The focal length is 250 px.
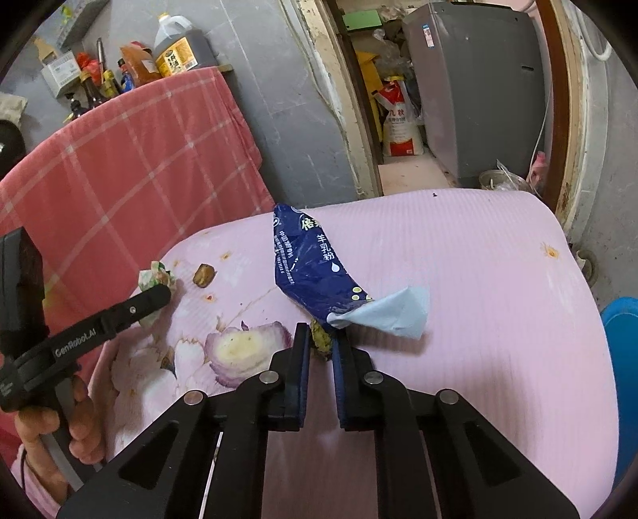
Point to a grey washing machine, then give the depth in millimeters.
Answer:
[478, 88], 573 millimeters

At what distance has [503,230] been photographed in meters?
0.13

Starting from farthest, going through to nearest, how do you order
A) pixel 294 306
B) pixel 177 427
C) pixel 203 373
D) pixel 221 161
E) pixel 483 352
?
1. pixel 221 161
2. pixel 294 306
3. pixel 203 373
4. pixel 483 352
5. pixel 177 427

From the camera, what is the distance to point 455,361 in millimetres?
93

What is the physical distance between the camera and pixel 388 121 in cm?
121.5

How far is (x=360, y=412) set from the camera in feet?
0.21

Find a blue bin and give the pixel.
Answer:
(622, 339)

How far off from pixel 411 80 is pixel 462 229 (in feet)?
4.66

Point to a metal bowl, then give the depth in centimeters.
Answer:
(500, 179), 73.4 centimeters

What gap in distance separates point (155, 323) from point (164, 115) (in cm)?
32.5

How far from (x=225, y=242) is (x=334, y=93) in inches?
18.06

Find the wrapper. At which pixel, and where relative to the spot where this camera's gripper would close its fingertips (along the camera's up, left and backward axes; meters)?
[153, 274], offset (0.030, 0.144, -0.052)

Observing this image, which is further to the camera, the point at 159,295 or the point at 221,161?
the point at 221,161

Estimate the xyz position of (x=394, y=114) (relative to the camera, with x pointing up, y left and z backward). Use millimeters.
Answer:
(873, -452, -1167)

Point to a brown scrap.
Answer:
(203, 275)

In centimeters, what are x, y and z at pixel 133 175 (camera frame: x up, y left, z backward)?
(12.7, 25.6, -25.5)

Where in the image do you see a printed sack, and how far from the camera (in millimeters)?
(400,127), 1211 millimeters

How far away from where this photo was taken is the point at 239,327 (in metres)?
0.16

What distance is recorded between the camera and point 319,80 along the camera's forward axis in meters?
0.45

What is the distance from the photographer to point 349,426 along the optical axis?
0.06 metres

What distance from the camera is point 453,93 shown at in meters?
0.63

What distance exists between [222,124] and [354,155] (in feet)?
1.09

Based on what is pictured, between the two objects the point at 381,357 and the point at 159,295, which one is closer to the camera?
the point at 381,357
